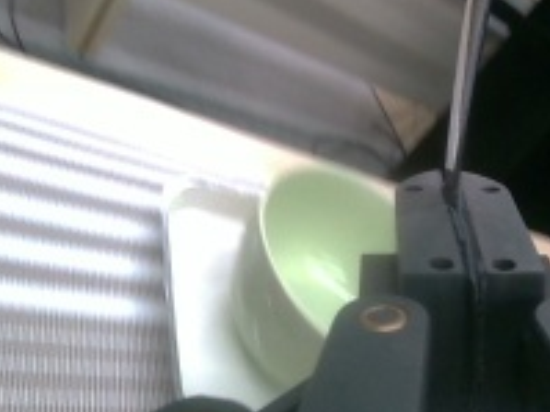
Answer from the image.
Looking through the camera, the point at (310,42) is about 1657mm away.
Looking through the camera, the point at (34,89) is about 374mm away.
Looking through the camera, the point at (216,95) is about 1751mm away.
